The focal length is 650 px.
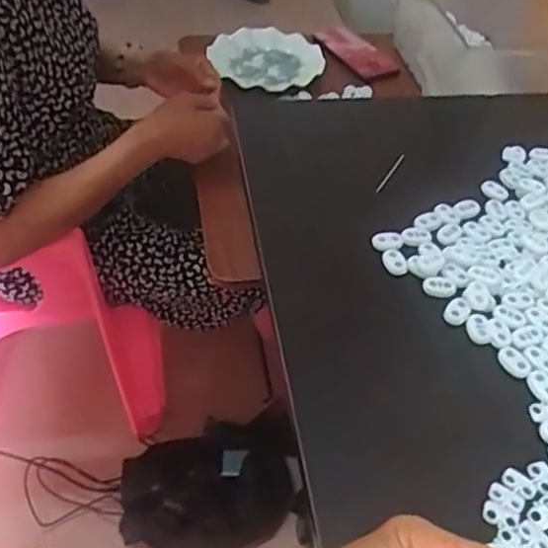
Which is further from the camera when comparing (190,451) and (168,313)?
(190,451)

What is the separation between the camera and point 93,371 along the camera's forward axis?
109.8cm

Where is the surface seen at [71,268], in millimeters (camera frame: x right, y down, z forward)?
(-279, -8, 897)

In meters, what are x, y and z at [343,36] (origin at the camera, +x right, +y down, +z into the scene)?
(0.123, -0.424, 1.148)

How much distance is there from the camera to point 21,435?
3.941 feet

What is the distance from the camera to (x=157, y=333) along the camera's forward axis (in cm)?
105.2

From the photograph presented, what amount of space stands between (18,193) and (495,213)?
1.672 ft

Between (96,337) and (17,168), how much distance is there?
0.38 meters

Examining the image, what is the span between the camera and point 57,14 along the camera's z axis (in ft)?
2.77

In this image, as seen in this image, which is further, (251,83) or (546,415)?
(251,83)

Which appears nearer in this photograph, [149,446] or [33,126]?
[33,126]

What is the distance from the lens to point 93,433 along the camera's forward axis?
1186mm

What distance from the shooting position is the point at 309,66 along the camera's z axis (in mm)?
1089

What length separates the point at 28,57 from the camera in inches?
30.50

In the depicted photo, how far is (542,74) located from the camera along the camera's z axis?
969mm

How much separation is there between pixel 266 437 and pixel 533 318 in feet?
2.52

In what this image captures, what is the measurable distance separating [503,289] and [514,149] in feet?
0.59

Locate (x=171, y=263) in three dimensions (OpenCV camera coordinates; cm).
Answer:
(-14.8, -1.6, 93.7)

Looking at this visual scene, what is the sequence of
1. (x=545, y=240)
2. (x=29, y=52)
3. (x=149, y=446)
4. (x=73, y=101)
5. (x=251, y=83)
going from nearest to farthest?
1. (x=545, y=240)
2. (x=29, y=52)
3. (x=73, y=101)
4. (x=251, y=83)
5. (x=149, y=446)

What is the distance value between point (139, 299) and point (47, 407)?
1.117 ft

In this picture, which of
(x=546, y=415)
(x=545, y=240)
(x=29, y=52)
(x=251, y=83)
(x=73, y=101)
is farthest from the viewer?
(x=251, y=83)

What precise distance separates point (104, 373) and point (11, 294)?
22.7 centimetres

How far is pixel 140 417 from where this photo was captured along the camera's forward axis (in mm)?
1173
